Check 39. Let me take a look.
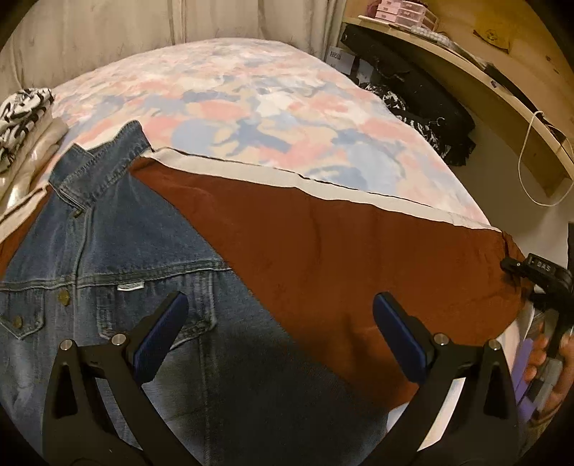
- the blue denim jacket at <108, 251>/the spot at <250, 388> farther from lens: The blue denim jacket at <108, 251>
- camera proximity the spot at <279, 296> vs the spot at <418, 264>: The spot at <279, 296>
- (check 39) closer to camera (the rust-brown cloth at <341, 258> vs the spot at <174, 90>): The rust-brown cloth at <341, 258>
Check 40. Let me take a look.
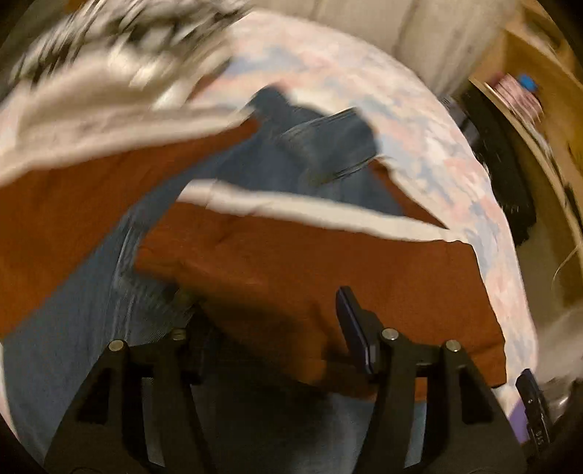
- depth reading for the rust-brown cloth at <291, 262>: 17.9 centimeters
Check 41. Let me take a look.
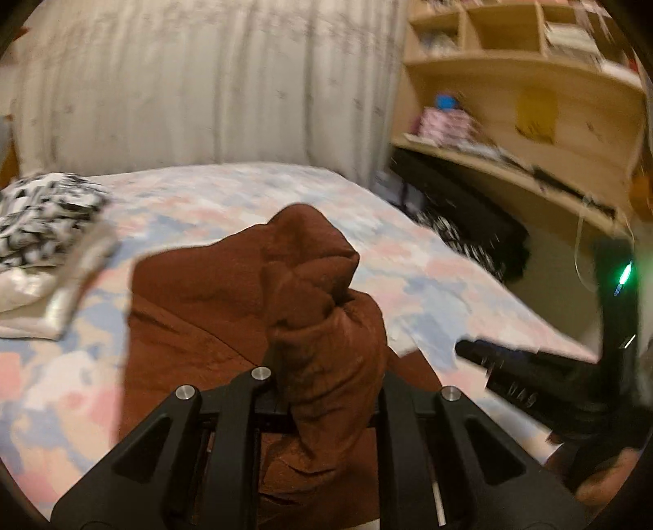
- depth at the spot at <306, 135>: 147.7 centimeters
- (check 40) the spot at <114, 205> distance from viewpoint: 14.8 centimeters
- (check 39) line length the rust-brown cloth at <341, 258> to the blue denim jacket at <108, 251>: 21.9 centimeters
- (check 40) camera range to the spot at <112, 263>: 13.2 centimeters
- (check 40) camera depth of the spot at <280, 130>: 24.4 centimeters
